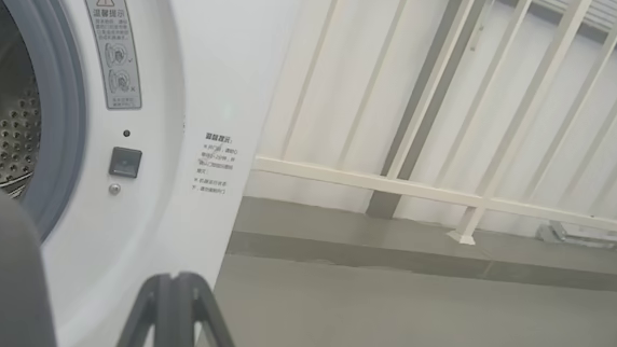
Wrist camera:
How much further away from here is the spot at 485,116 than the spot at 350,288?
1.0 ft.
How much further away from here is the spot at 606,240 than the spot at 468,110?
1.8 ft.
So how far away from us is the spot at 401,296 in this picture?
4.6 ft.
